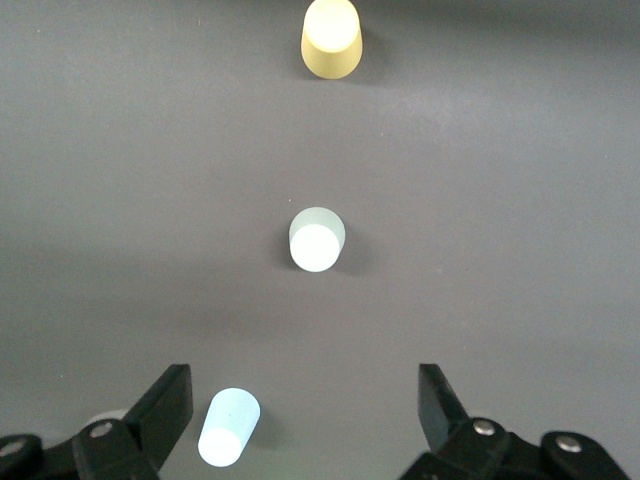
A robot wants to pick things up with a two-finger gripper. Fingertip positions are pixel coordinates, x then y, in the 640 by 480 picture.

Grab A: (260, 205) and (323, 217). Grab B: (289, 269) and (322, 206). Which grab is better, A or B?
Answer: B

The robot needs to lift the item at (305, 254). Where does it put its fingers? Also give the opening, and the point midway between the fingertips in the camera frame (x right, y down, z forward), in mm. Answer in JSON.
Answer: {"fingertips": [[284, 233], [347, 245]], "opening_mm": 78, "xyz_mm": [-8, -2, 471]}

